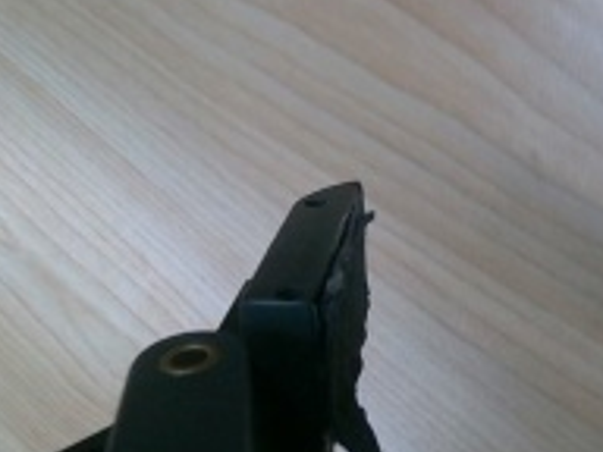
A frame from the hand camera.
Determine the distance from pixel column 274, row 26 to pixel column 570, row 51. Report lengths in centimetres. Approximately 8.1 cm.
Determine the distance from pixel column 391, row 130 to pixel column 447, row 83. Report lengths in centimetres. Approximately 1.9 cm.
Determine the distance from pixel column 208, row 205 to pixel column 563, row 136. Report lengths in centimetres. Approximately 9.6 cm.
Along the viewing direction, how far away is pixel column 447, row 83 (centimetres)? Approximately 17.5 cm.
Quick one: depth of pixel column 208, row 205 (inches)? Approximately 7.6 in.
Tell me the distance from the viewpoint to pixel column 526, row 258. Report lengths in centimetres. Approximately 16.6 cm.
